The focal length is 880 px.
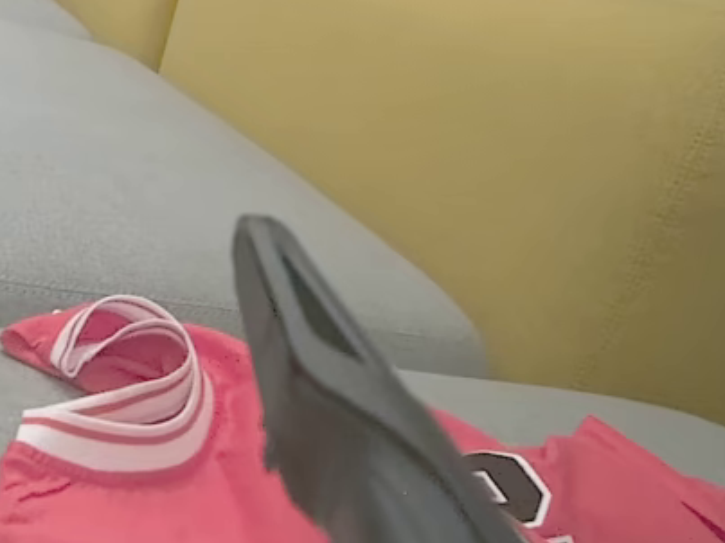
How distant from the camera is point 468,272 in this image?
95.5cm

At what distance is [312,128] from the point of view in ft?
3.977

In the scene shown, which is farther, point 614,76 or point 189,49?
point 189,49

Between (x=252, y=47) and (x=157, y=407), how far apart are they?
3.628 ft

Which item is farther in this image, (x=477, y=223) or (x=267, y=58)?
(x=267, y=58)

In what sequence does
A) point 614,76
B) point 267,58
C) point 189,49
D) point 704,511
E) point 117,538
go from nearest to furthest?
1. point 117,538
2. point 704,511
3. point 614,76
4. point 267,58
5. point 189,49

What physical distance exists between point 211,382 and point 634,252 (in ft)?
1.725

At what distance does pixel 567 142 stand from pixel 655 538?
1.712ft

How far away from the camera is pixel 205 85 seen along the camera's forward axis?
4.951 feet

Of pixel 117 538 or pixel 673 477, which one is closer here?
pixel 117 538

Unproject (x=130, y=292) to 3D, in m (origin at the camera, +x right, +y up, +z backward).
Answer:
(-0.164, -0.018, -0.640)

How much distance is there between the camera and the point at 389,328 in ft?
2.572

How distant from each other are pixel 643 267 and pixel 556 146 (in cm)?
13.1

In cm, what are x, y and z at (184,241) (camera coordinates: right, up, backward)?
(-13.8, 2.2, -71.6)

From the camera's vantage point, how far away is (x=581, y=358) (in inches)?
34.50

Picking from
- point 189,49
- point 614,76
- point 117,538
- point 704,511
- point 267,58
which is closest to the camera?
point 117,538

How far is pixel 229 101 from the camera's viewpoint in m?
1.420

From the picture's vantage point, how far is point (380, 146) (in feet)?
3.592

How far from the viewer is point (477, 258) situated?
95.2 cm

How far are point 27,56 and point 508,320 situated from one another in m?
0.732

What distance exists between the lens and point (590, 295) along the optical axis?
0.868 metres

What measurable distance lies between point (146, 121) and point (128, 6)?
0.892m

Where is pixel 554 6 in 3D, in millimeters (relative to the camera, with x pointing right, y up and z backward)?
(183, 262, -949)
